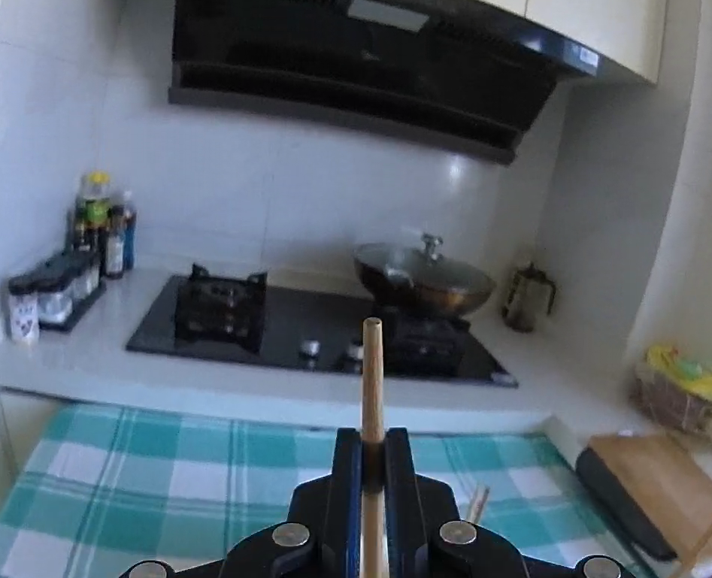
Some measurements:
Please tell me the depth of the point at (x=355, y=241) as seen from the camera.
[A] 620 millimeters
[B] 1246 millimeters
[B] 1246 millimeters

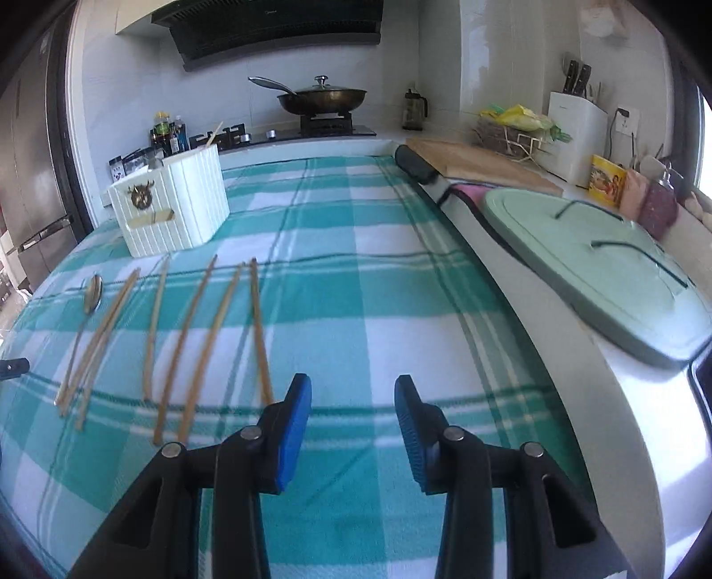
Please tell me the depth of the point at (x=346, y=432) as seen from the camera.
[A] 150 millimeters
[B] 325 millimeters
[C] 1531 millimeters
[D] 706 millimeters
[A] 150 millimeters

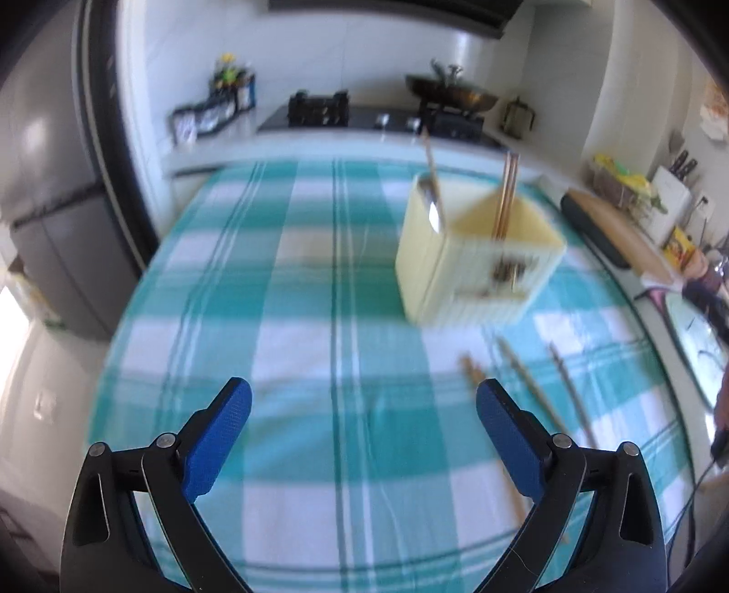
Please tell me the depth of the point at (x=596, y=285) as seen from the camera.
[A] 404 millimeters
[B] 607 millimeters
[A] 404 millimeters

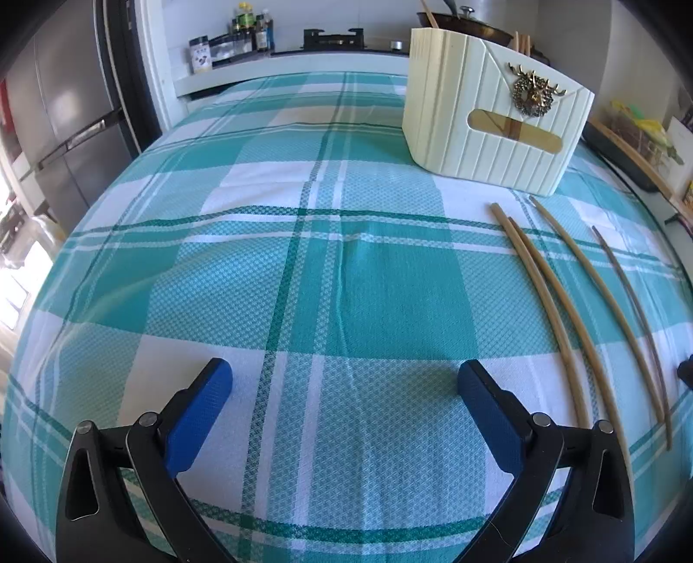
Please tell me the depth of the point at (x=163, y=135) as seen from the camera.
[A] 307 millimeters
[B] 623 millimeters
[A] 307 millimeters

